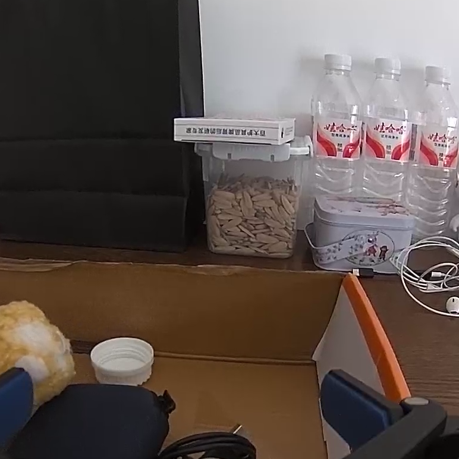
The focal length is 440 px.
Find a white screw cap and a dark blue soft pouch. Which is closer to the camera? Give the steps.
White screw cap: at (121, 360), depth ≈ 27.9 cm
Dark blue soft pouch: at (94, 428), depth ≈ 19.0 cm
Depths: 19.0 < 27.9
Closer: dark blue soft pouch
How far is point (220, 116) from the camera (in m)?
0.54
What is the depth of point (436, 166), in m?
0.45
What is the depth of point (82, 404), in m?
0.21
